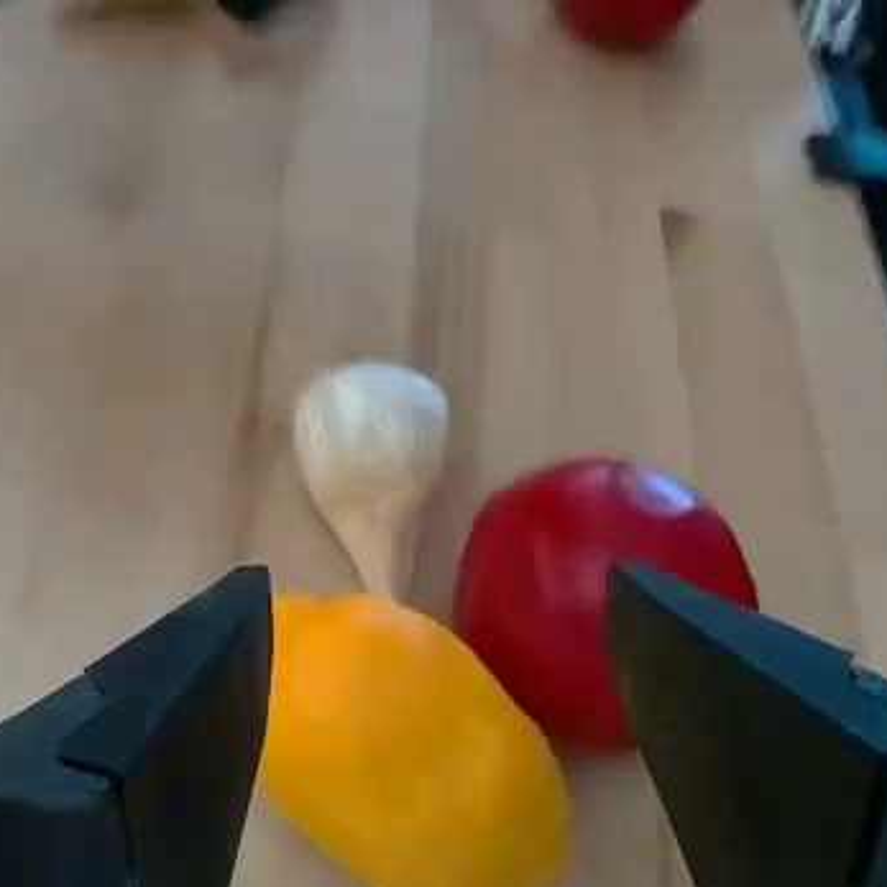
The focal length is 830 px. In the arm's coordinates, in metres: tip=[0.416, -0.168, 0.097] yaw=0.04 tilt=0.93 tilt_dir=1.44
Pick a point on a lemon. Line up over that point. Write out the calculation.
Lemon: at (415, 752)
Where the gripper would land: (345, 724)
Error right in the image ≈ 0.013 m
Error up in the image ≈ -0.005 m
Image right, in the arm's axes = (cos(yaw), sin(yaw)) = (cos(0.04), sin(0.04)) = (0.999, 0.040)
Image up, in the arm's axes = (-sin(yaw), cos(yaw)) = (-0.040, 0.999)
Move = error right * image right + error up * image up = 0.013 * (0.999, 0.040) + (-0.005) * (-0.040, 0.999) = (0.013, -0.004) m
New position = tip + move = (0.416, -0.168) + (0.013, -0.004) = (0.429, -0.172) m
Length of the move = sqrt(0.013^2 + (-0.004)^2) = 0.014 m
Lined up before the move (within 0.02 m)? 0.014 < 0.02, so yes
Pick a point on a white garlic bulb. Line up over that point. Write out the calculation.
White garlic bulb: at (374, 443)
Where the gripper would land: (345, 724)
Error right in the image ≈ 0.008 m
Error up in the image ≈ 0.071 m
Image right, in the arm's axes = (cos(yaw), sin(yaw)) = (cos(0.04), sin(0.04)) = (0.999, 0.040)
Image up, in the arm's axes = (-sin(yaw), cos(yaw)) = (-0.040, 0.999)
Move = error right * image right + error up * image up = 0.008 * (0.999, 0.040) + 0.071 * (-0.040, 0.999) = (0.005, 0.071) m
New position = tip + move = (0.416, -0.168) + (0.005, 0.071) = (0.421, -0.097) m
Length of the move = sqrt(0.005^2 + 0.071^2) = 0.071 m
Lined up before the move (within 0.02 m)? 0.071 >= 0.02, so no
